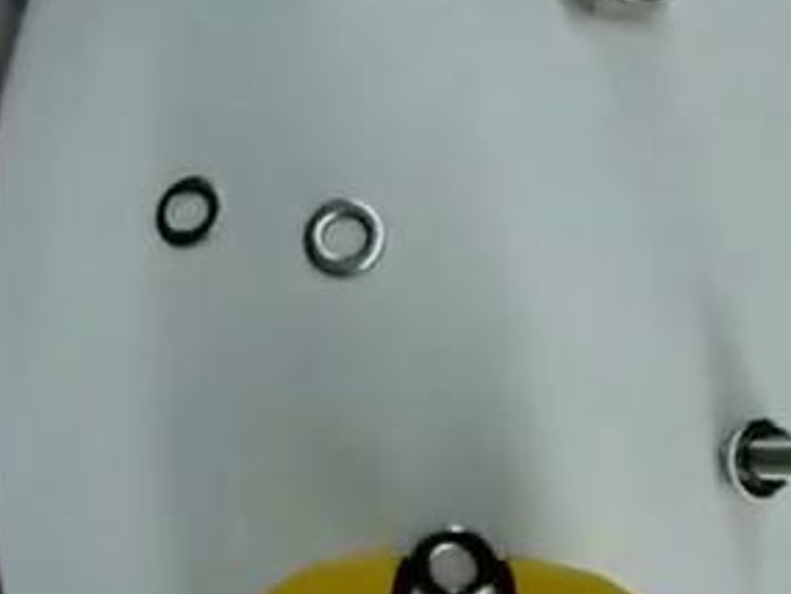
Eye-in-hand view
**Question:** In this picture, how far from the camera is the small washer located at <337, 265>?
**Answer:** 13.7 cm.

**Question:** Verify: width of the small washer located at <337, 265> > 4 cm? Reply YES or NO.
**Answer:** NO.

